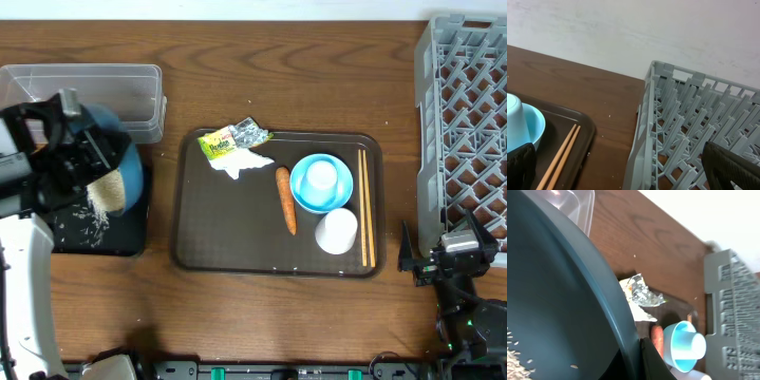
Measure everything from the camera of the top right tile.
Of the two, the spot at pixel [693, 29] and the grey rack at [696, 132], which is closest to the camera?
The grey rack at [696, 132].
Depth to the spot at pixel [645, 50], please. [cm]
Approx. 58.1 centimetres.
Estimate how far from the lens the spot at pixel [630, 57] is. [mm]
Approx. 594 millimetres.
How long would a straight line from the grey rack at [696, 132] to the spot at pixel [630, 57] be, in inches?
Approx. 13.1 inches.
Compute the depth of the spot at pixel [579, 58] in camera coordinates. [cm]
Approx. 60.0 centimetres.
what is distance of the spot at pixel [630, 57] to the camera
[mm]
Approx. 593 millimetres.
